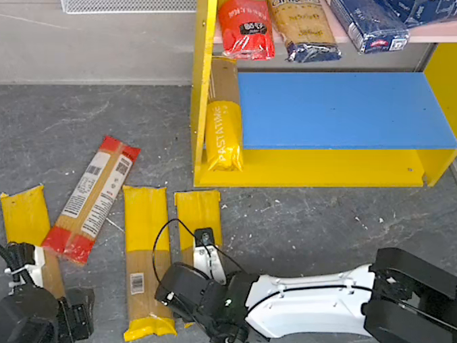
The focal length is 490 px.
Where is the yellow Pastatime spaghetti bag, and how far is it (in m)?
(224, 111), 0.935 m
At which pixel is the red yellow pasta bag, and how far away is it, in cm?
(244, 16), 70.0 cm
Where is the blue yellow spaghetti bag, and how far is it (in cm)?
(307, 36), 69.2 cm
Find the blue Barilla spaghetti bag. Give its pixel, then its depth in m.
(375, 26), 0.687 m
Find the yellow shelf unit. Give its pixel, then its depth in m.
(296, 129), 0.941 m
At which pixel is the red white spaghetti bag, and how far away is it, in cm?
(96, 187), 100.5 cm
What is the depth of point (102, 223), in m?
0.973
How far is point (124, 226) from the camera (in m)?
0.969
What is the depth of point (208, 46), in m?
0.745
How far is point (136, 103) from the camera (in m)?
1.199
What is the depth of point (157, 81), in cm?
124.4
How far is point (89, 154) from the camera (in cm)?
108.5
